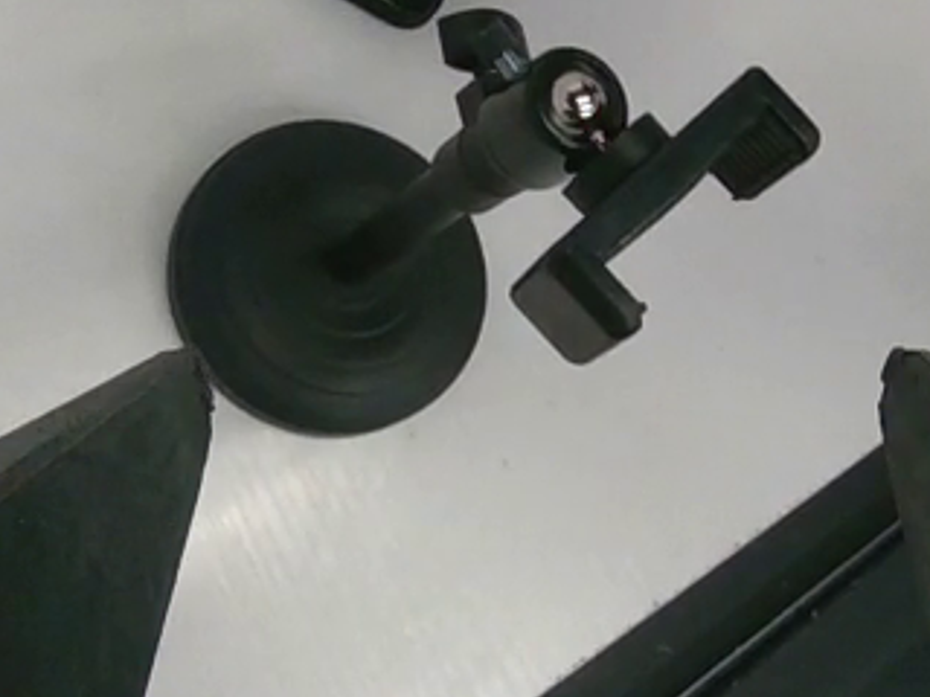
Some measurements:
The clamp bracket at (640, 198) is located nine centimetres from the end effector's fingertips.
